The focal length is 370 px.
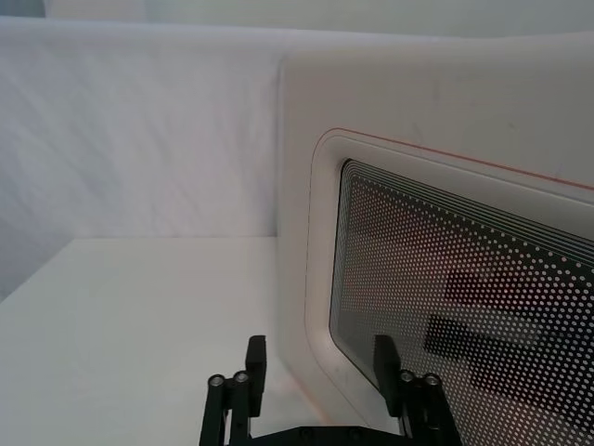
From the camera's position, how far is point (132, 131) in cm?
49.4

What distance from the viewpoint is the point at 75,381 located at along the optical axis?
295mm

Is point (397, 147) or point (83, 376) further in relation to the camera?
point (83, 376)

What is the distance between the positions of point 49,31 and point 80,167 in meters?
0.168

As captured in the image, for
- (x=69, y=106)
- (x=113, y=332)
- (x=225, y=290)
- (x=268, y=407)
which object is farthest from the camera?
(x=69, y=106)

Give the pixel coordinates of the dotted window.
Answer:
[464,307]

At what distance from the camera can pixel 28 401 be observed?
0.904 feet

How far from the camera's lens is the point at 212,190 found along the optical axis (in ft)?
1.768

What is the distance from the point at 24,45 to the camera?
17.36 inches

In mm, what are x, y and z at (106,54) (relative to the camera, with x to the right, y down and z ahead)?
(-242, -210, 454)

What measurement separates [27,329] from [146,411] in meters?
0.173

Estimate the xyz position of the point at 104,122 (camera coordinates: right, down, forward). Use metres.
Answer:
(-0.260, -0.134, 0.485)

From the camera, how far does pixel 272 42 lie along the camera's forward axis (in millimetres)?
472

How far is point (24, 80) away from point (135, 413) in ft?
1.418

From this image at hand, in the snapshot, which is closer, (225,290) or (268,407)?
(268,407)

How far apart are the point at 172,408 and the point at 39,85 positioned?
17.01 inches

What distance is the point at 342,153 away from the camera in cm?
19.7

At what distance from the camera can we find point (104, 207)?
53.3 cm
